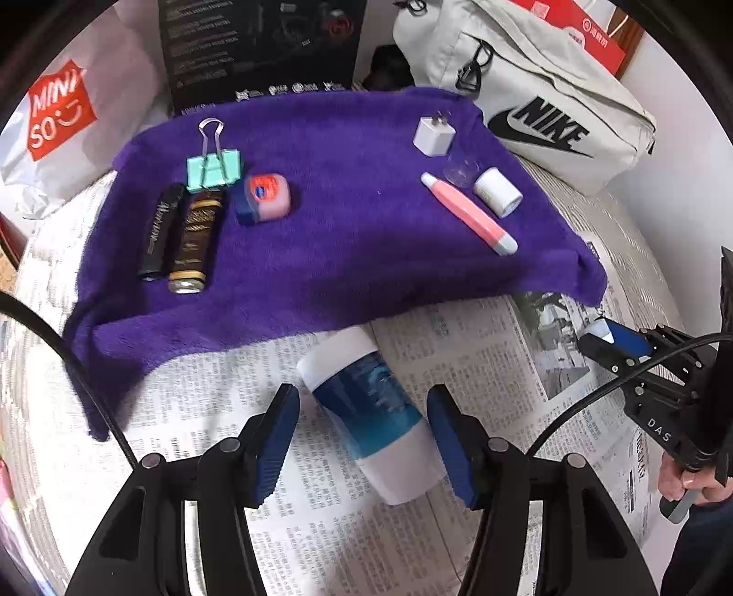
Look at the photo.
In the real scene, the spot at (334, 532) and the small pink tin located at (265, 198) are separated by 19cm, point to point.
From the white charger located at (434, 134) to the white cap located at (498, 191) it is 8cm.
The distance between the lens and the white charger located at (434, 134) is 20cm.
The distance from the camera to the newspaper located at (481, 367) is 15cm.
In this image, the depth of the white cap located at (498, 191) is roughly 18cm.
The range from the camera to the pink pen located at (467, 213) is 18cm.
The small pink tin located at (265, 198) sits 15cm from the camera.
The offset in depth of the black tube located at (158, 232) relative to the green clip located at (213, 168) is -2cm.
